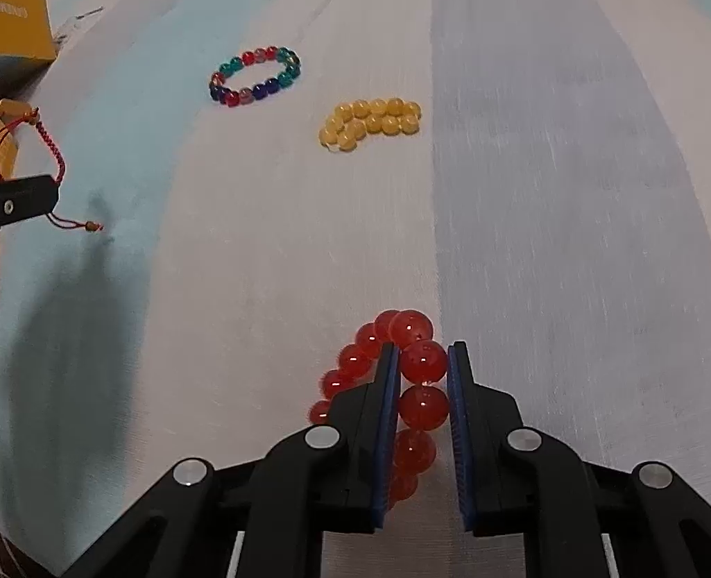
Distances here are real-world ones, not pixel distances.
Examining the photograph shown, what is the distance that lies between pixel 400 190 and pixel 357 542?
0.525ft

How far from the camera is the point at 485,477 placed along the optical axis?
0.224 feet

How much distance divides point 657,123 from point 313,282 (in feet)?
0.731

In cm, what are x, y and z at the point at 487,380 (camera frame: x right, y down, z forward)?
(5.2, 3.7, 16.3)

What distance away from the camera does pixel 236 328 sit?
19.1 cm

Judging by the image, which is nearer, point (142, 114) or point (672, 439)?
point (672, 439)

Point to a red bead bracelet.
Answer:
(424, 406)

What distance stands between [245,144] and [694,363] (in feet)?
0.862

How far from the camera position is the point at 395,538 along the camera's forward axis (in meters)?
0.144

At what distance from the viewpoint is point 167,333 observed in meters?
0.196

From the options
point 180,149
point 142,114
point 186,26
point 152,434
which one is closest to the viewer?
point 152,434

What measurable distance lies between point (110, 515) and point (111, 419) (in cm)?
4.9

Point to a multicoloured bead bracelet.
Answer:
[257, 75]

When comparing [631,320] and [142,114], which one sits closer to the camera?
[631,320]

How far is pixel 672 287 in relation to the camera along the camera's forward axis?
16.0cm

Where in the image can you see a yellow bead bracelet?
(372, 123)

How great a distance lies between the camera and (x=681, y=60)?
222 mm

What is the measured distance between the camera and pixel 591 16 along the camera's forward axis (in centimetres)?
25.6

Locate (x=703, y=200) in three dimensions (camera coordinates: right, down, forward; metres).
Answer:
(0.188, -0.045, 0.173)

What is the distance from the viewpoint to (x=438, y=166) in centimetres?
20.7
